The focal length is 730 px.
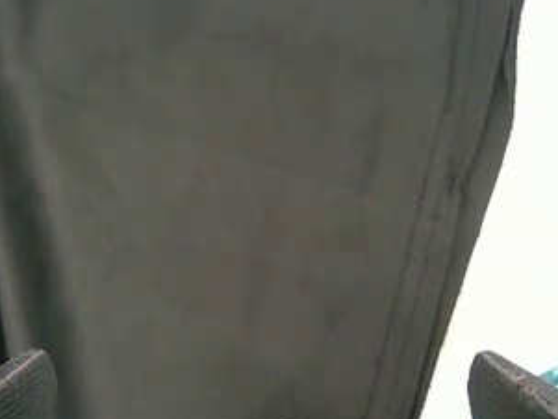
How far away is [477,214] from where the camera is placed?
0.810ft

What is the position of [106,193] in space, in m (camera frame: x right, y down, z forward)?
(-0.063, -0.005, 0.265)

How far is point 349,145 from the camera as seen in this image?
0.831ft

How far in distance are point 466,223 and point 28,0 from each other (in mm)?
176

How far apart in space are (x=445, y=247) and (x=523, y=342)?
41 millimetres

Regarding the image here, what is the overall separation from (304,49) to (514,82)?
7.1 cm

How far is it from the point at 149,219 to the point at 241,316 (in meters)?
0.05

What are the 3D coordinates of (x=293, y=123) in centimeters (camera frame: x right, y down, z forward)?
(0.5, -2.9, 25.6)

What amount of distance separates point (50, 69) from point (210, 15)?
0.06 metres

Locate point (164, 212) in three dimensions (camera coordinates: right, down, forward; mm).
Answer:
(-41, 1, 262)

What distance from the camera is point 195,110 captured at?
0.857ft

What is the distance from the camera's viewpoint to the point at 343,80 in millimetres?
254

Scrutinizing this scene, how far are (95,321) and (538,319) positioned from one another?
15.7 cm

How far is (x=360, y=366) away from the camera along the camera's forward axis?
0.25m

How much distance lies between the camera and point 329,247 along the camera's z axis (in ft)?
0.83

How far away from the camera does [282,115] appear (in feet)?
0.84

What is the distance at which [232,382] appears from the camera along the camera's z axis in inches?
10.16

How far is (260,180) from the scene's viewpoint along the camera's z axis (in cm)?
25.8
